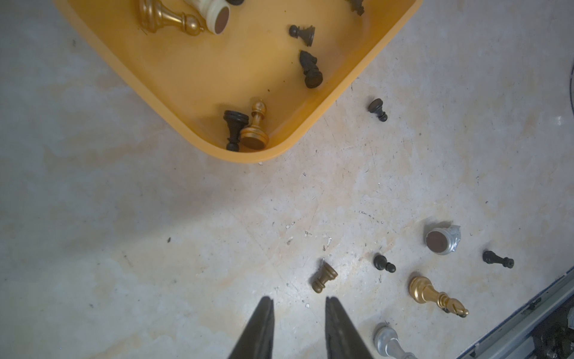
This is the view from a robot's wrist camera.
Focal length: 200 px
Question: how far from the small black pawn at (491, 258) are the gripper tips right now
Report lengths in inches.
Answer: Roughly 13 inches.

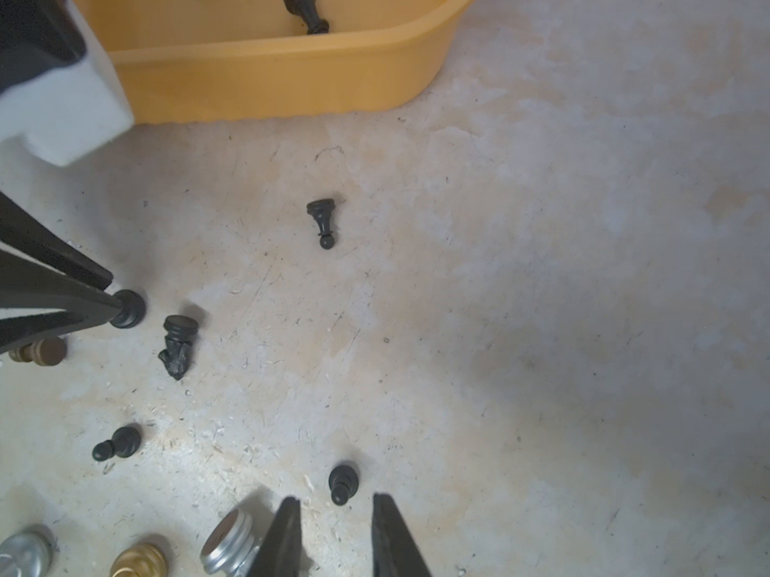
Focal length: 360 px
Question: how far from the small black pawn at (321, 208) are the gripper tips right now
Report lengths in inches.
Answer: Roughly 5 inches.

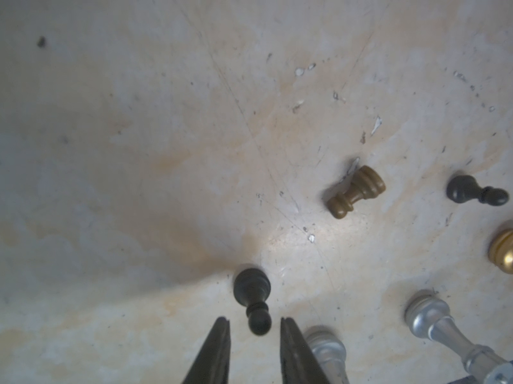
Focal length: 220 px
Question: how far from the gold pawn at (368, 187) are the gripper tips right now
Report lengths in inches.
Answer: Roughly 3 inches.

